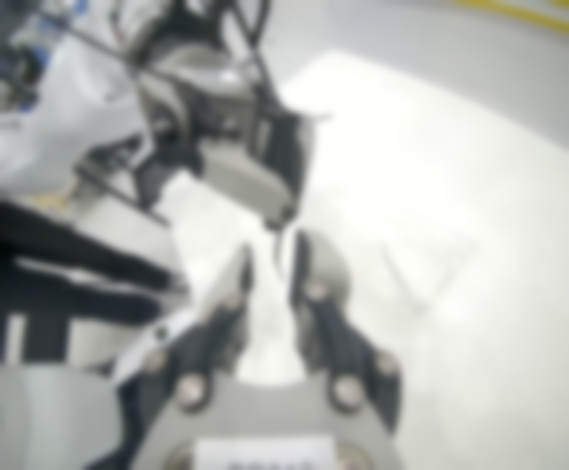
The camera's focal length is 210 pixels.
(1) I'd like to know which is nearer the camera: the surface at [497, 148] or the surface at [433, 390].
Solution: The surface at [433, 390]
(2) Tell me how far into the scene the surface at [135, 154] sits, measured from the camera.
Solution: About 2.021 m
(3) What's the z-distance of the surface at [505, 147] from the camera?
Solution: About 0.276 m
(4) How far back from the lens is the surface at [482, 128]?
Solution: About 0.299 m
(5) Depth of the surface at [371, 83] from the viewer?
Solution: About 0.426 m
